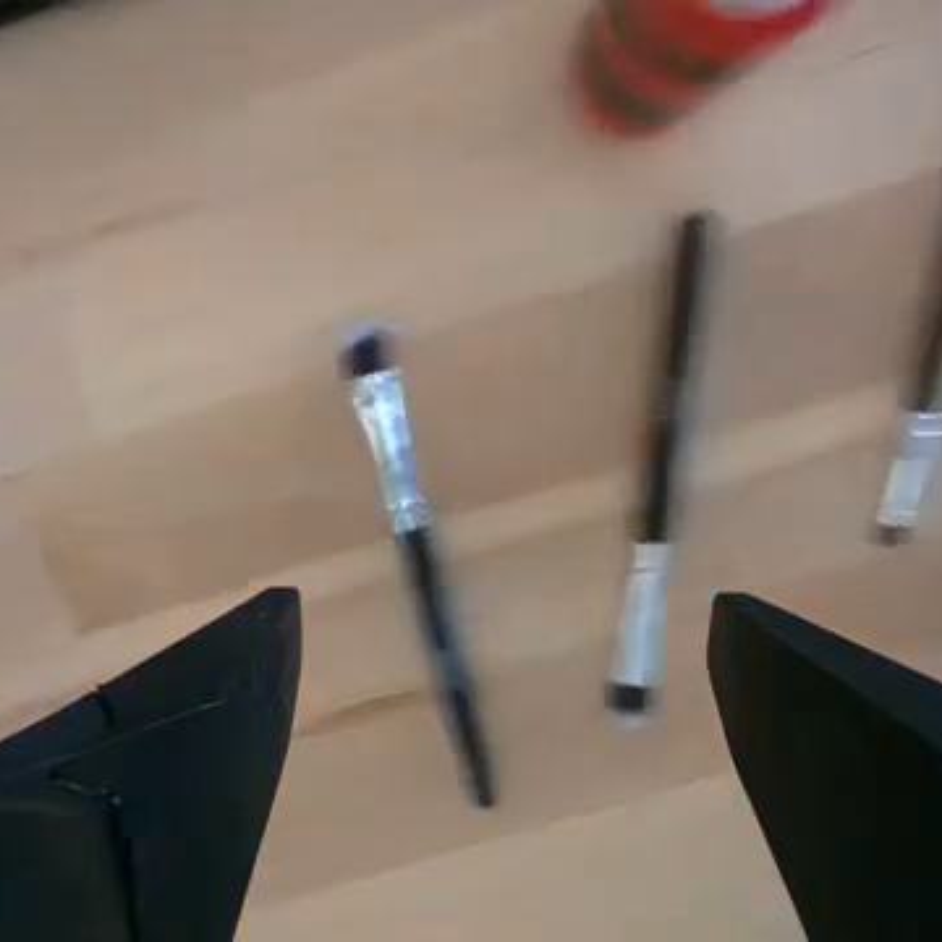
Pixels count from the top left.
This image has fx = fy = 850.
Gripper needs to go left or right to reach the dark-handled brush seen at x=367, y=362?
Going by the photo, left.

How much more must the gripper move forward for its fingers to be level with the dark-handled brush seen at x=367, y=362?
Estimated 11.6cm.

